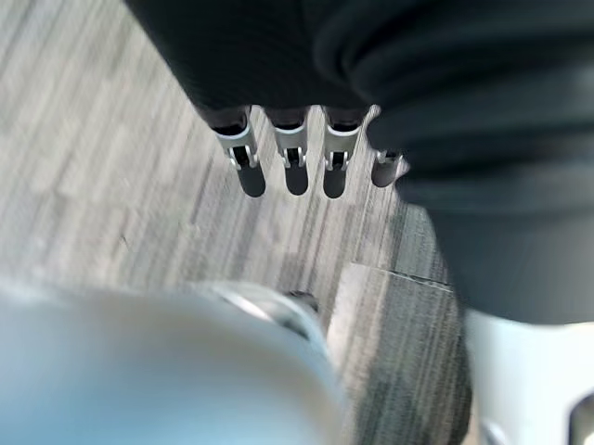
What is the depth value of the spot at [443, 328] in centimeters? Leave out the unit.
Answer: 55.9
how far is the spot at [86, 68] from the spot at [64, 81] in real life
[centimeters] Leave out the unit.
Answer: 5.8
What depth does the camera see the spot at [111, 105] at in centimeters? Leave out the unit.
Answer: 62.3
